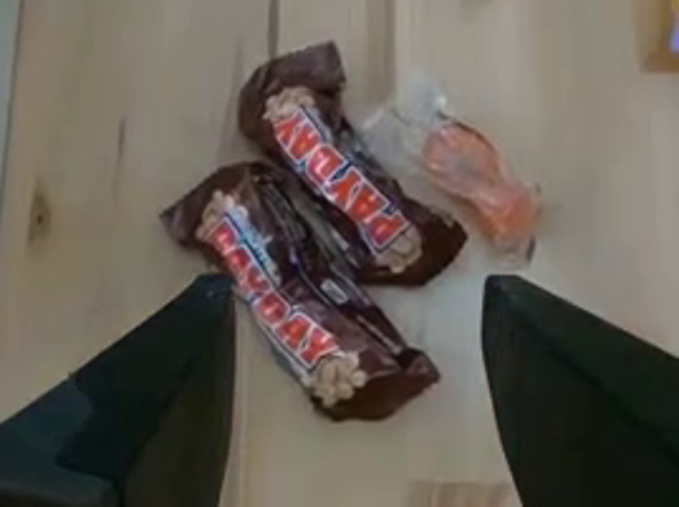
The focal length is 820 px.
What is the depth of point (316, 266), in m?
0.272
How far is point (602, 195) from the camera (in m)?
0.282
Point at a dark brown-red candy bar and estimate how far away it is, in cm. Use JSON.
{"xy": [400, 238], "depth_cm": 26.2}
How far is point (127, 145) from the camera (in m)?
0.299
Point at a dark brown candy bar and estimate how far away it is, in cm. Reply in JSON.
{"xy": [344, 351], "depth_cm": 25.2}
